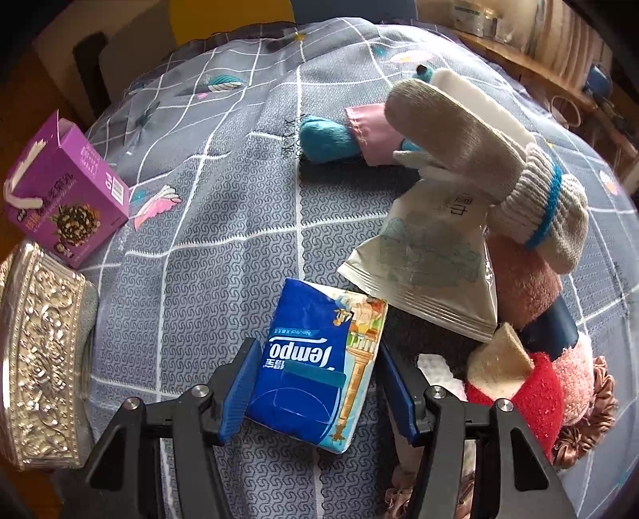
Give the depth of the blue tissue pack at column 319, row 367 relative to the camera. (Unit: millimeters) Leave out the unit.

100

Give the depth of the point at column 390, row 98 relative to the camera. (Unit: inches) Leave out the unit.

3.4

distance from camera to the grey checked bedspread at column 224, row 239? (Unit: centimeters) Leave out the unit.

16.3

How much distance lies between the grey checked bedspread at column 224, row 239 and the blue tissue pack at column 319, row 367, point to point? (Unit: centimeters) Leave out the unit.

11.3

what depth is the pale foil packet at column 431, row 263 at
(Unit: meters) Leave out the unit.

0.104

